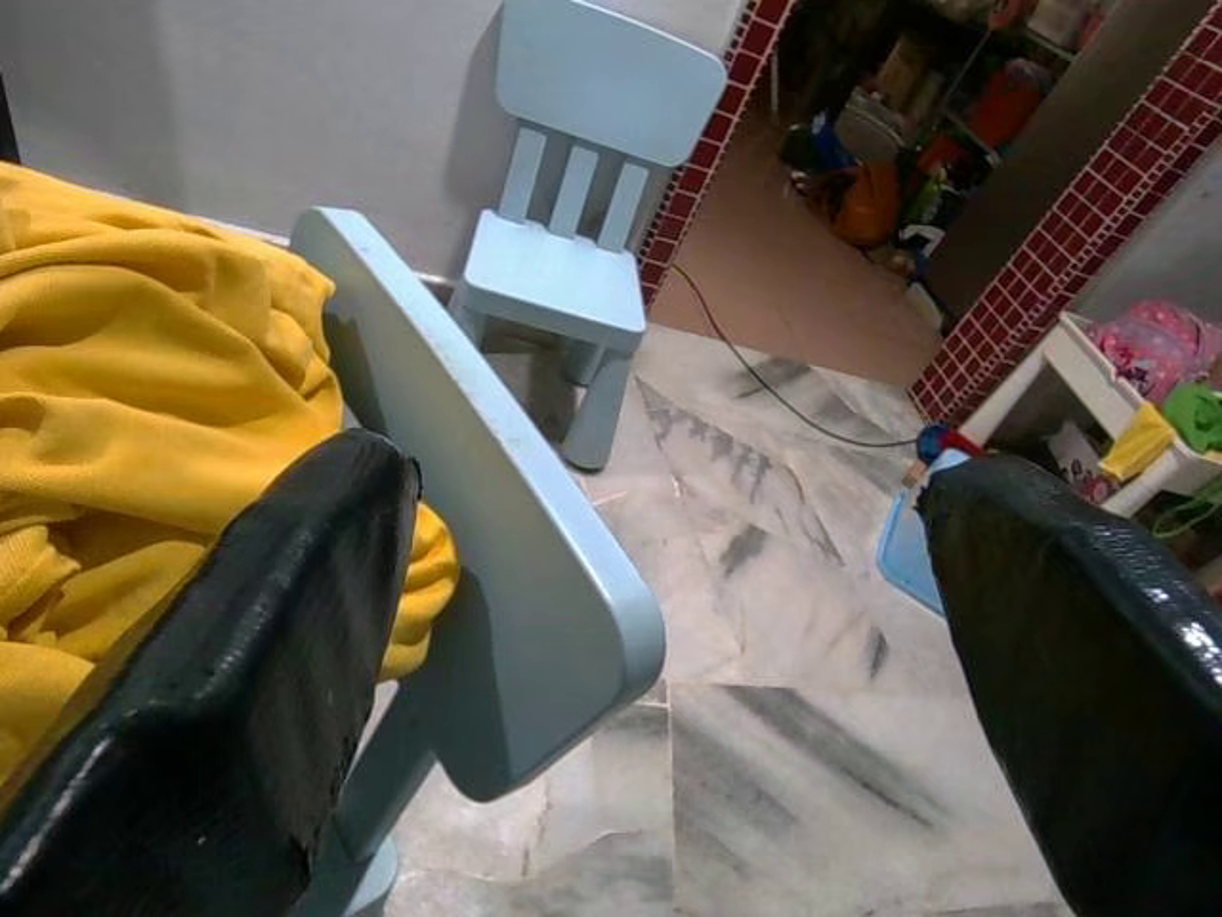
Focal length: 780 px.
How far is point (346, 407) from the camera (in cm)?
44.4
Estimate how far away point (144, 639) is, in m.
0.06
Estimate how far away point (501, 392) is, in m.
0.41
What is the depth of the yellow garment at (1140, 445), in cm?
134.4
